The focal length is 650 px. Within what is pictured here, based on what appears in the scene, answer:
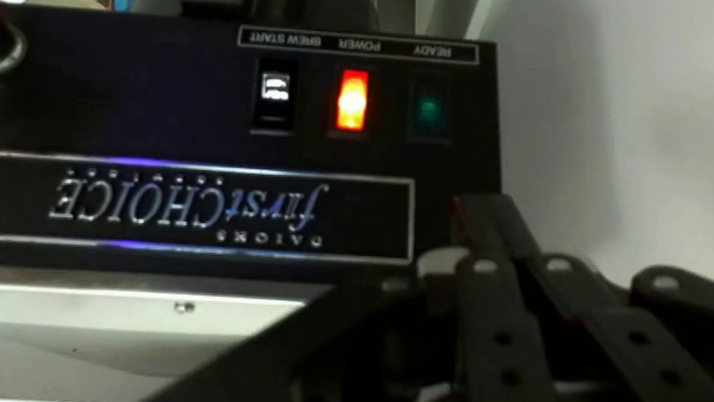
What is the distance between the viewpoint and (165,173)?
222 millimetres

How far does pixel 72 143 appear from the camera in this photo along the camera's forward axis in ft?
0.730

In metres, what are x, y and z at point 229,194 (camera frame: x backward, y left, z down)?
(-0.221, 0.043, -0.002)

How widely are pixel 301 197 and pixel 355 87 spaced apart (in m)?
0.048

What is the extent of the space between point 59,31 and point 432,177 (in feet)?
0.479

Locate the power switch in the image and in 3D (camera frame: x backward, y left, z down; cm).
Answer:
(351, 100), at (-23.7, 0.2, -3.7)

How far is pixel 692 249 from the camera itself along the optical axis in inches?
9.62

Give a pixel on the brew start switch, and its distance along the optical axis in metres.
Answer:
[275, 95], 0.235 metres

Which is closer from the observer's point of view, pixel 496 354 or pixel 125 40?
pixel 496 354

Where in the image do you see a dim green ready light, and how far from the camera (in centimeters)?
[428,111], 23.9 centimeters

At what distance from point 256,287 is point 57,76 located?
0.105 metres

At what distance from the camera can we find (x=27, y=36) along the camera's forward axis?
0.769ft

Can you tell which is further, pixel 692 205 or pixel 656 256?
pixel 656 256

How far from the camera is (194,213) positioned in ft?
0.713

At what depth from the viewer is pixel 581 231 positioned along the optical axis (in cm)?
34.6

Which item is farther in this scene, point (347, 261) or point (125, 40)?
point (125, 40)

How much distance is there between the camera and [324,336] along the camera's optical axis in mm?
106

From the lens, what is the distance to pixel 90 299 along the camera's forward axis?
0.214m

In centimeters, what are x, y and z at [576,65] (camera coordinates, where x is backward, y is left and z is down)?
(-35.2, -12.1, -7.4)

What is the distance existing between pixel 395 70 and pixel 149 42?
0.091m
